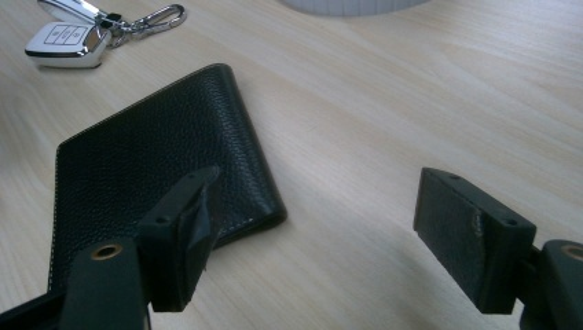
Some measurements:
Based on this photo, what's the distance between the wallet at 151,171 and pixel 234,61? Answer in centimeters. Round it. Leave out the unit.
9
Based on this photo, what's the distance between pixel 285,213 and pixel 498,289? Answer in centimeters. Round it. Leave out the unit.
8
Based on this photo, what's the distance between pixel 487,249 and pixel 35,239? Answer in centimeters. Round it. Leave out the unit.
21
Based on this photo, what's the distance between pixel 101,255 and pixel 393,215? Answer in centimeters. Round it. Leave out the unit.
11
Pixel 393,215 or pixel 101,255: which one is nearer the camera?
pixel 101,255
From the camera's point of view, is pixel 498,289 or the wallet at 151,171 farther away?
wallet at 151,171
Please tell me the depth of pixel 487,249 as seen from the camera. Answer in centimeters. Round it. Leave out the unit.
7
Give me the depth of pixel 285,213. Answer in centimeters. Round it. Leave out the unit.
13
